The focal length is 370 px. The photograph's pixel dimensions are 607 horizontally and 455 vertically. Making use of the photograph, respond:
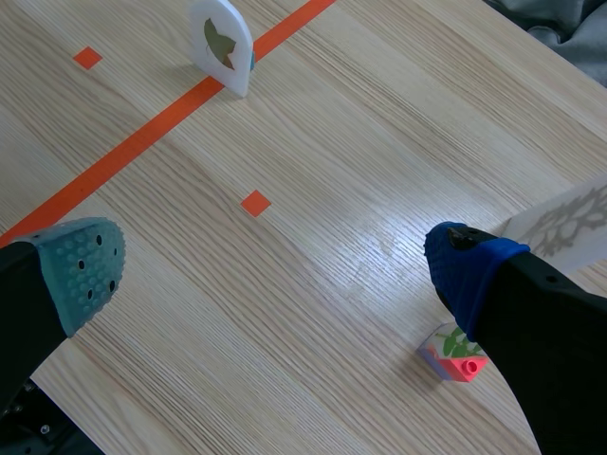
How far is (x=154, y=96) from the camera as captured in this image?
0.348m

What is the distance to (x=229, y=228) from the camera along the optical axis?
31.9 cm

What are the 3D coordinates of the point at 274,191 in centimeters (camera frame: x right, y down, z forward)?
(-3.1, -3.1, 33.6)

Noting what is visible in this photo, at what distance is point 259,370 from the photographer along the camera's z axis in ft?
0.941

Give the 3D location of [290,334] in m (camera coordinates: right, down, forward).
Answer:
(-0.015, 0.087, 0.299)

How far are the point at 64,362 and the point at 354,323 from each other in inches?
8.71

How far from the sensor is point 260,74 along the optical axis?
0.373 metres

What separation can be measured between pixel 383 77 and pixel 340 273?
21.9cm

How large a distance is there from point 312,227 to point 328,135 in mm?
97

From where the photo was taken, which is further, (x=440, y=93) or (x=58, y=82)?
(x=440, y=93)

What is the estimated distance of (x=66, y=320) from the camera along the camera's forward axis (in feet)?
0.282

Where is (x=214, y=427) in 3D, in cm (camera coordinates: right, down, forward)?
(-6.9, 14.8, 27.0)

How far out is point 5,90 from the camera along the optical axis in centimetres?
32.9

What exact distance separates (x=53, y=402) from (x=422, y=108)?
16.20 inches

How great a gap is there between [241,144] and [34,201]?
178 millimetres

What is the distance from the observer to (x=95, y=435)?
0.845 ft

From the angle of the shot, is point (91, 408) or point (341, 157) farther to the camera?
point (341, 157)

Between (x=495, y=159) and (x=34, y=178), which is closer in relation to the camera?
(x=34, y=178)

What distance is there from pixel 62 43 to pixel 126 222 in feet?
0.651

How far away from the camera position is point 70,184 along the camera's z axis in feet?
1.019

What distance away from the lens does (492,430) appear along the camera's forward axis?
11.67 inches

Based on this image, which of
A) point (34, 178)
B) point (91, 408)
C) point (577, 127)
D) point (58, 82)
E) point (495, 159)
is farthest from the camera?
point (577, 127)

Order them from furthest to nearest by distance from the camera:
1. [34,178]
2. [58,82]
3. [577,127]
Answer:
[577,127] > [58,82] > [34,178]
